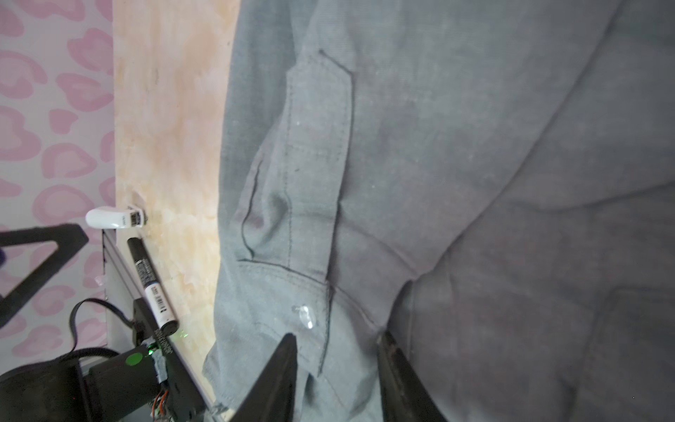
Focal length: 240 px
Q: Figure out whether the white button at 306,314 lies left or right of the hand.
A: left
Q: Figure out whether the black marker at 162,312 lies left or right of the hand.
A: left
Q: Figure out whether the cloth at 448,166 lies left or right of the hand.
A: right
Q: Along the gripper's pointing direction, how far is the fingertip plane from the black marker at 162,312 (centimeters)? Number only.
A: 13.8
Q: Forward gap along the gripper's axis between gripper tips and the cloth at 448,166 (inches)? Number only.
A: 0.6
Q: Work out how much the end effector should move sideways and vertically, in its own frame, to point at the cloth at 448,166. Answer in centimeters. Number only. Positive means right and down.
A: (4.0, -6.5)
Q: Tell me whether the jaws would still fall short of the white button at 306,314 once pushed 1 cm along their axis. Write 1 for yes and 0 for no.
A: 1
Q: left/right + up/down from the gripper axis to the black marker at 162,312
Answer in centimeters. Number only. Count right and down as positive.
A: (-19.9, 13.5)
